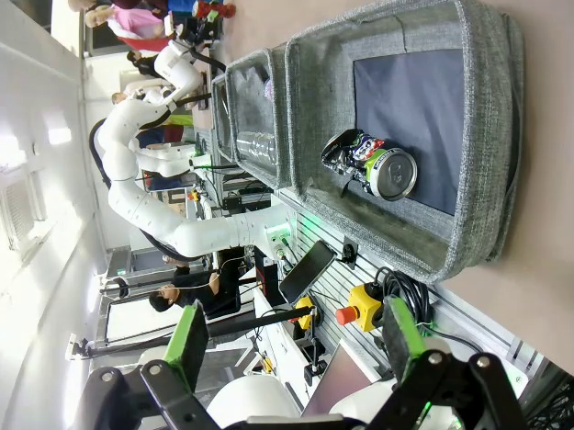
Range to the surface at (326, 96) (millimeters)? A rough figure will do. It's roughly 453 mm from the lens.
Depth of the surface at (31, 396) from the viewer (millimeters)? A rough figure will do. Maybe 1701 mm.
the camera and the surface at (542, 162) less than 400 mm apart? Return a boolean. true
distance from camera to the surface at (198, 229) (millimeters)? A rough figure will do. About 1006 mm.
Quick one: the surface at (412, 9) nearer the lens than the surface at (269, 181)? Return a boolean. true
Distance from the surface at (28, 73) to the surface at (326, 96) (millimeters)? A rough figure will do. About 3878 mm apart.
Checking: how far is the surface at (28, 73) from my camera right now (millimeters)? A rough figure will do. I'd estimate 2627 mm.
